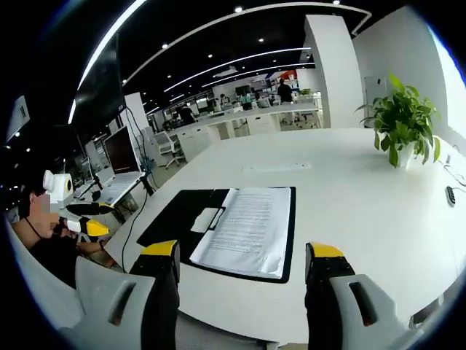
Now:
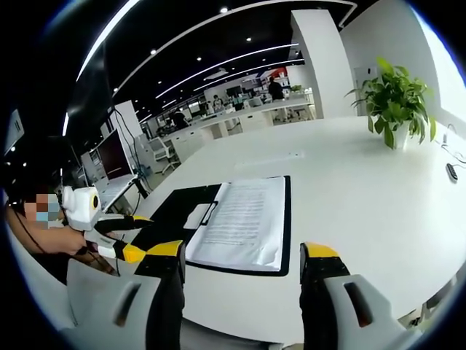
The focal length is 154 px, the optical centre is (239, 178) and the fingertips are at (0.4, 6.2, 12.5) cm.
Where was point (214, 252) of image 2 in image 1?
[221, 257]
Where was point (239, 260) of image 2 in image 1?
[245, 267]
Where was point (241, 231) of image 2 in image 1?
[247, 239]
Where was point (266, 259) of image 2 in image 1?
[269, 268]
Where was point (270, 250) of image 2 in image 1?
[274, 259]
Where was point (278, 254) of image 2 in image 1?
[281, 263]
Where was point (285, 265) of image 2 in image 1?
[286, 274]
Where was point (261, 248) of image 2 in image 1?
[265, 257]
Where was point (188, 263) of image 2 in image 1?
[197, 266]
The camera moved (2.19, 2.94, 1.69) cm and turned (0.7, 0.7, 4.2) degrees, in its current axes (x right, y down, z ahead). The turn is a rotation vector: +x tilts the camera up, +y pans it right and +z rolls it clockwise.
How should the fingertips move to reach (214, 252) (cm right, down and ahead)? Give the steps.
In image 1: (221, 257)
Lens distortion: too large to triangulate
Depth by eye ≈ 28.9 cm
Right of the camera ≈ -5.1 cm
Down from the camera ≈ 15.3 cm
Offset = (right, down, depth) - fingertips = (-5.1, 15.3, 28.9) - (0.4, 6.2, 12.5) = (-5.5, 9.1, 16.4) cm
Between the fingers? no
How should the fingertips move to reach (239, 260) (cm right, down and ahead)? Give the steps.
In image 1: (245, 267)
Lens distortion: too large to triangulate
Depth by eye ≈ 25.6 cm
Right of the camera ≈ 0.0 cm
Down from the camera ≈ 15.2 cm
Offset = (right, down, depth) - fingertips = (0.0, 15.2, 25.6) - (0.4, 6.2, 12.5) = (-0.4, 9.0, 13.1) cm
Between the fingers? no
